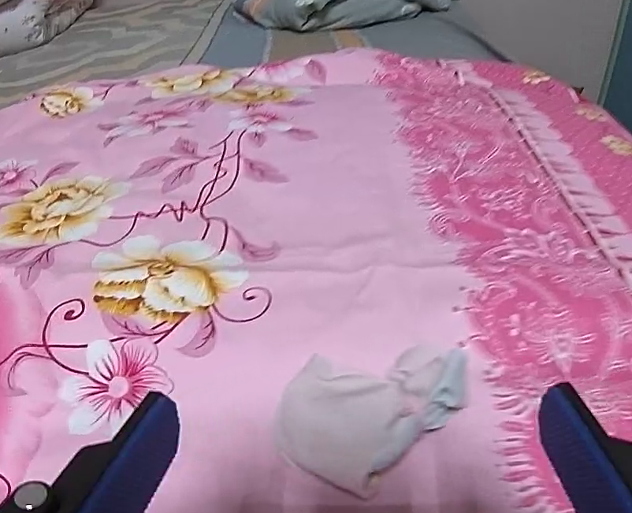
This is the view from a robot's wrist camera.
Operator: 0.1 m: is the pink floral bedspread at column 217, row 324 farther than that from the camera? True or false?
Robot: true
Operator: Say the depth of the crumpled grey-white wad at column 358, row 420.
Robot: By my estimate, the crumpled grey-white wad at column 358, row 420 is 0.185 m from the camera.
Operator: Find the depth of the surface at column 628, row 481.
Robot: The photo places the surface at column 628, row 481 at a depth of 0.066 m.
Operator: Of the surface at column 122, row 91 and the surface at column 316, row 136, which is a longer way from the camera?
Robot: Comparing the surface at column 316, row 136 and the surface at column 122, row 91, the more distant object is the surface at column 122, row 91.
Operator: What's the range from the camera to the surface at column 189, row 300?
Robot: The depth of the surface at column 189, row 300 is 0.277 m.
Operator: The surface at column 481, row 327 is how far from the camera?
Robot: In camera coordinates, the surface at column 481, row 327 has a depth of 0.261 m.
Operator: Tell me which of the surface at column 40, row 473 and the surface at column 199, row 132 sits nearer to the lens.
Robot: Of the two, the surface at column 40, row 473 and the surface at column 199, row 132, the one nearest the camera is the surface at column 40, row 473.
